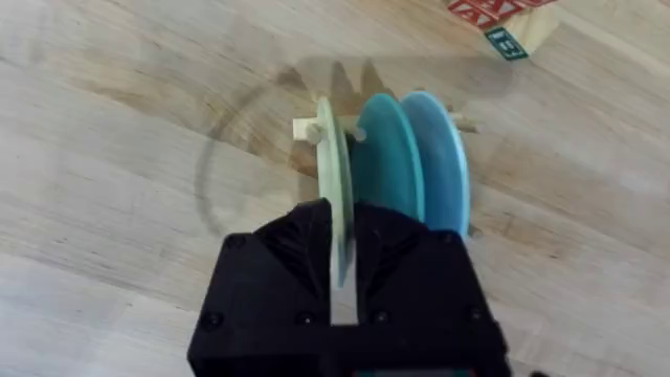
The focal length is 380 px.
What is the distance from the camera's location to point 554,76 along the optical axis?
30.2 cm

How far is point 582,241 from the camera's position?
0.335 metres

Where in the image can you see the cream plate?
[334, 199]

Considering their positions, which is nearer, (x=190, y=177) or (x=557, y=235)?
(x=190, y=177)

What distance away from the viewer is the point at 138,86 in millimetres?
271

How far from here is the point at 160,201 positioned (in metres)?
0.289

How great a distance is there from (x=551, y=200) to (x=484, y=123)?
9.2cm

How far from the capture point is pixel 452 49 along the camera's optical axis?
0.289 metres

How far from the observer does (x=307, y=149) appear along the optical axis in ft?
0.958

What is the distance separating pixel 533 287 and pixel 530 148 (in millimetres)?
125

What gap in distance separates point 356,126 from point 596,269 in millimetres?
263

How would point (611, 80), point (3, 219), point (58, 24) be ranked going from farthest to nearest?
point (611, 80) > point (3, 219) > point (58, 24)

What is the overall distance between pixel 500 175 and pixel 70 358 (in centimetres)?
37.8

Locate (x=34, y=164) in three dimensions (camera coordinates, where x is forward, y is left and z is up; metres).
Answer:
(0.274, 0.219, 0.013)

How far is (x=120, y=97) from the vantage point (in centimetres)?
27.1

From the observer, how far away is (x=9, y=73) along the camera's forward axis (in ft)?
0.853

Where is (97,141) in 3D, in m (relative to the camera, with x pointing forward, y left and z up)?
(0.275, 0.174, 0.030)

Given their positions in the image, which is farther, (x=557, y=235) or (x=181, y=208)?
(x=557, y=235)
